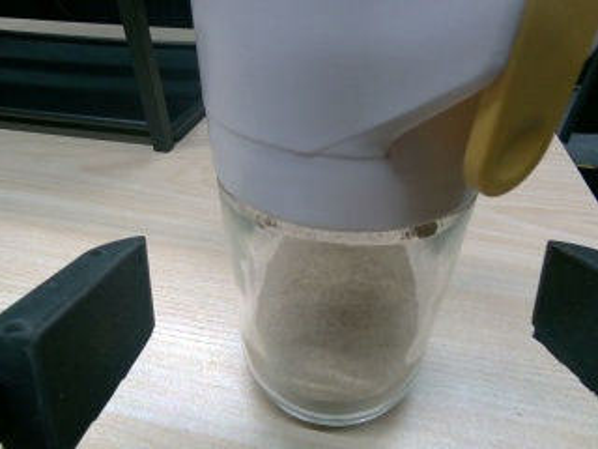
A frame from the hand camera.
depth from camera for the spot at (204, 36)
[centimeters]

6.9 cm.

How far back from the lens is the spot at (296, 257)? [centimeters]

8.4 cm.

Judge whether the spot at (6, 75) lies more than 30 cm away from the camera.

Yes.

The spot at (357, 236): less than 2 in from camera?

No.

